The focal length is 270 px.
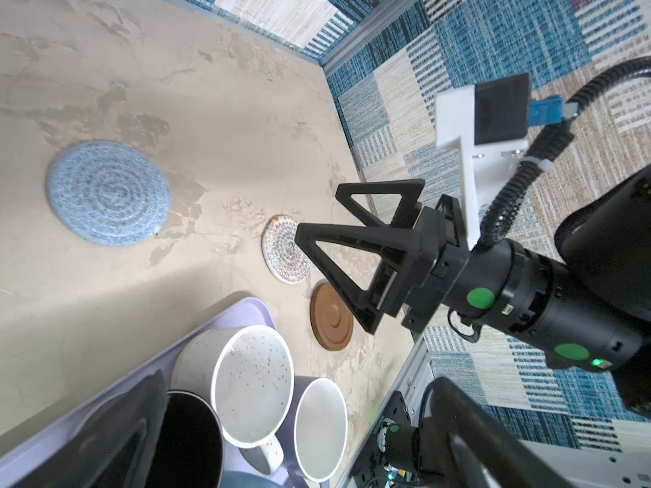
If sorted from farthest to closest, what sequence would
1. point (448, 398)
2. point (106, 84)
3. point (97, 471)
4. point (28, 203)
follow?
point (106, 84) > point (28, 203) > point (448, 398) > point (97, 471)

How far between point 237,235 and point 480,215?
0.948 feet

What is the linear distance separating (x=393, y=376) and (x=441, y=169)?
449 millimetres

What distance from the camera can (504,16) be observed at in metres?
0.54

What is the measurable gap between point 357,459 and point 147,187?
0.49 meters

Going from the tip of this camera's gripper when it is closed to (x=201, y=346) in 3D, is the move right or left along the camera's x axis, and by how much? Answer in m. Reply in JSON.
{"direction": "left", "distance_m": 0.104}

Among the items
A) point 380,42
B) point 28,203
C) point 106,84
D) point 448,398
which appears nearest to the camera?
point 448,398

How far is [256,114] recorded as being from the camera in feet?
1.49

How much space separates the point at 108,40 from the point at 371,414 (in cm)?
65.5

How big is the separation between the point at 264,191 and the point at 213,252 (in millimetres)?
136

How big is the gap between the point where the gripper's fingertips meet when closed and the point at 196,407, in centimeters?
14.8

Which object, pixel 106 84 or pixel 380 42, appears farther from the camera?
pixel 380 42

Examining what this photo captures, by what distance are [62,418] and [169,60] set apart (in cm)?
39.3

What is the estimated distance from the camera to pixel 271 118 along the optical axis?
487mm

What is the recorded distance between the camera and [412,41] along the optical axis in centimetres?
63.3

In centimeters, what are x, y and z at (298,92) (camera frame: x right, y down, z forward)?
(-6.2, -30.7, 57.9)

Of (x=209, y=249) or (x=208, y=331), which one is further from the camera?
(x=209, y=249)

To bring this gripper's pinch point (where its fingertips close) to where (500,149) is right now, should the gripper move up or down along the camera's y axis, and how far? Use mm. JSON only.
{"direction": "up", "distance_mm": 98}

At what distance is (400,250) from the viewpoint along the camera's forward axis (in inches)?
6.29

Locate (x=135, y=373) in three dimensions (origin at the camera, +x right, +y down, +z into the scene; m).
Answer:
(-0.179, 0.113, 0.241)

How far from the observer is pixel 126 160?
10.64 inches

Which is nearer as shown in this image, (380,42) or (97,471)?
(97,471)

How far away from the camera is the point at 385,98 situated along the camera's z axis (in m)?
0.69

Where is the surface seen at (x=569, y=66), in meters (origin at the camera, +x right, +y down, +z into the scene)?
(0.419, -0.290, 0.514)

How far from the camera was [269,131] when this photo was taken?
0.47 m

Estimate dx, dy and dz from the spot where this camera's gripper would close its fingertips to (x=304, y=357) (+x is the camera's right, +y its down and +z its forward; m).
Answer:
(-0.024, 0.113, 0.325)

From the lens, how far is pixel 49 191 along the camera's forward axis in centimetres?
21.6
